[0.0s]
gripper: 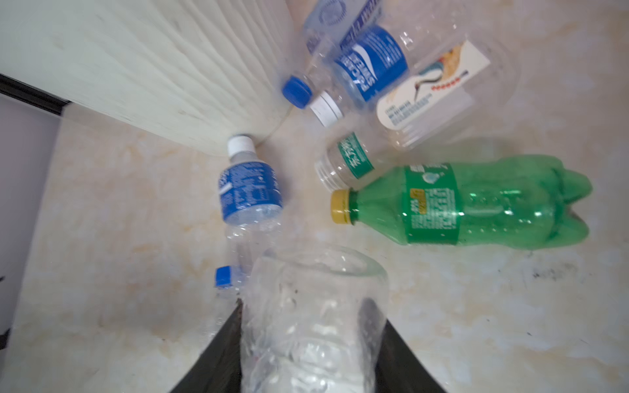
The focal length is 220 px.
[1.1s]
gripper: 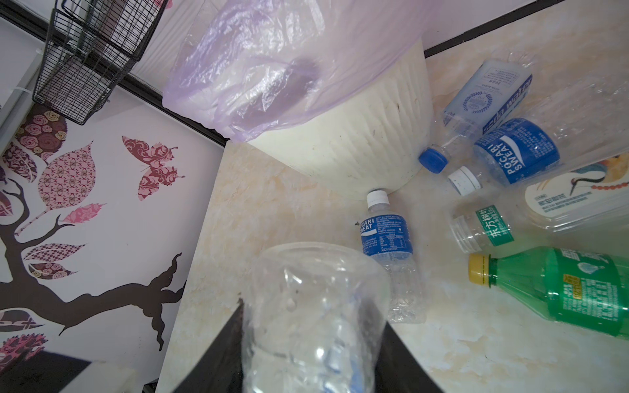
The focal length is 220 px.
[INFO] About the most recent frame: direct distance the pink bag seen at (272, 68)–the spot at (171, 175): 705 millimetres.
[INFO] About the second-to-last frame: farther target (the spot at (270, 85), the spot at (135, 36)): The spot at (270, 85).
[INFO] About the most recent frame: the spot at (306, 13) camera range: 115 millimetres.
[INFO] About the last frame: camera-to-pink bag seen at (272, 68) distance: 136 millimetres.
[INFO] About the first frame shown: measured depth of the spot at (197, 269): 293 millimetres.
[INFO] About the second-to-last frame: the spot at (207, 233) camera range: 299 millimetres.
